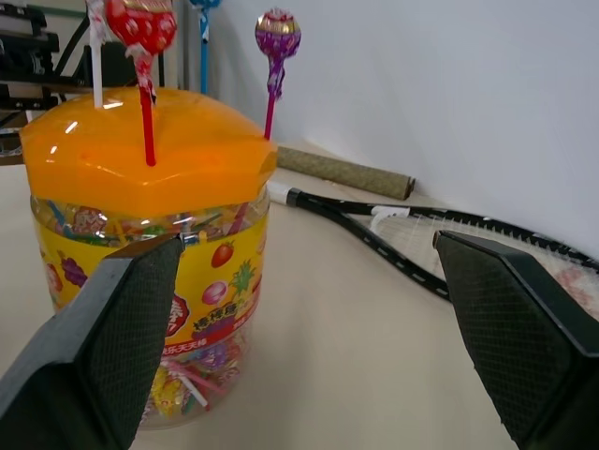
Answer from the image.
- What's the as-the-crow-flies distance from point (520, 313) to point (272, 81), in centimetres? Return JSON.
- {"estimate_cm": 18.1}
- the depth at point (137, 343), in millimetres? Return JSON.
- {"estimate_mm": 71}
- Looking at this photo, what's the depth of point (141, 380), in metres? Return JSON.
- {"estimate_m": 0.073}
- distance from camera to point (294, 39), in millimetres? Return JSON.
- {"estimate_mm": 203}
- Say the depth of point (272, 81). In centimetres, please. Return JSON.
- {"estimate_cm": 21.0}
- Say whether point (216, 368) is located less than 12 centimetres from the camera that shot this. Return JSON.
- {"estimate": false}
